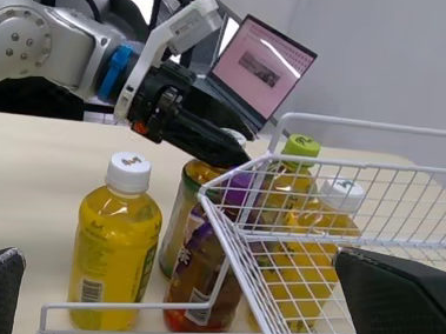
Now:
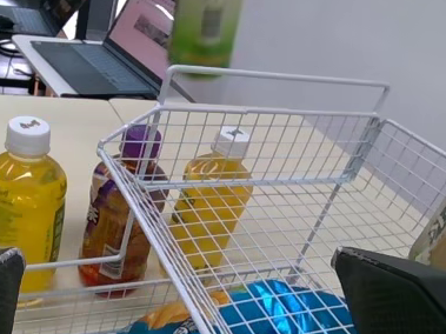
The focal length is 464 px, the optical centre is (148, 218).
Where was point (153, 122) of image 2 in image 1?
[260, 171]
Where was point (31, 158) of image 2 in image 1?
[129, 194]
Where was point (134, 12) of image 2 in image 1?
[240, 48]
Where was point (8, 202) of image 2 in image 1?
[102, 237]
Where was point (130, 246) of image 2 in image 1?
[220, 294]
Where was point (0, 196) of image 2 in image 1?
[95, 230]
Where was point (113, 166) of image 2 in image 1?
[213, 212]
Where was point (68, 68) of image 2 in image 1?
hidden
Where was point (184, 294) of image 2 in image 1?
out of view
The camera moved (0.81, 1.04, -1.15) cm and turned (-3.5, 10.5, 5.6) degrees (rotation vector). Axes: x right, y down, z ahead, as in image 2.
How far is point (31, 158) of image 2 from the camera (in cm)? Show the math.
Match in image 1: (129, 194)
Lens distortion: small
With the camera's turn undone = (129, 194) rotated by (3.5, -10.5, -5.6) degrees = (38, 171)
Shift in y = 171 − 158 = 13 px
Pixels from centre = 171 − 218 = -47 px
Depth = (focal length × move down − pixels from centre × move ahead) ÷ shift = (464 × 1.04 − (-47) × (-1.15)) ÷ 13 = (482.56 − 54.05) ÷ 13 = 428.51 ÷ 13 = 33.0 cm
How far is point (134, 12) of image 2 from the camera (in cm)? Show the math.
Match in image 1: (240, 48)
Lens distortion: small
With the camera's turn undone = (240, 48) rotated by (3.5, -10.5, -5.6) degrees = (137, 14)
Shift in x = 137 − 134 = 3 px, too small to triangulate
Depth by eye ≈ 122.1 cm
